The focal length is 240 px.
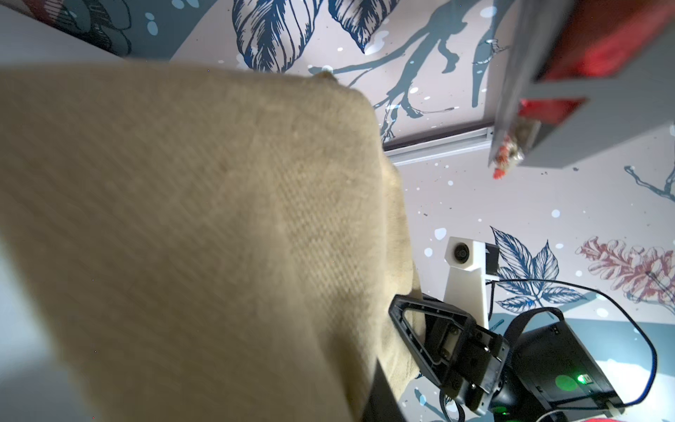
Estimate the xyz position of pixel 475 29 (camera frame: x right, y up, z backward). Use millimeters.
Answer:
(187, 219, -311)

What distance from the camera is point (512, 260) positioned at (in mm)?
582

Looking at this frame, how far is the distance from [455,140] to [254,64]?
0.53 metres

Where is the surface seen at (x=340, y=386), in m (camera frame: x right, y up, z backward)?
(0.002, -0.043, -0.061)

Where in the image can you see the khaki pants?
[182,219]

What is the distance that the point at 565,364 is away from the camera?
205 millimetres

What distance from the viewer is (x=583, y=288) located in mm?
515

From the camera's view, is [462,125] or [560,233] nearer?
[560,233]

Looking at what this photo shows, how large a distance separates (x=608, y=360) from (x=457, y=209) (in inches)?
16.00

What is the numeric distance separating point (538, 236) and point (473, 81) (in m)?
0.38

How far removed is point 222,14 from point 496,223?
26.59 inches

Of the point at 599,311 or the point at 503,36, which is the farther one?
the point at 599,311

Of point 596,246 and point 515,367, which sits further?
point 596,246

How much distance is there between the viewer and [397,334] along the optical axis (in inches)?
7.77

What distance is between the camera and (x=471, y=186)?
62.9 cm

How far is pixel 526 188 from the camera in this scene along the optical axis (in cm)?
57.0

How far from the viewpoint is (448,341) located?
0.20 meters

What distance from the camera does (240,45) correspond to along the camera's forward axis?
28.8 centimetres
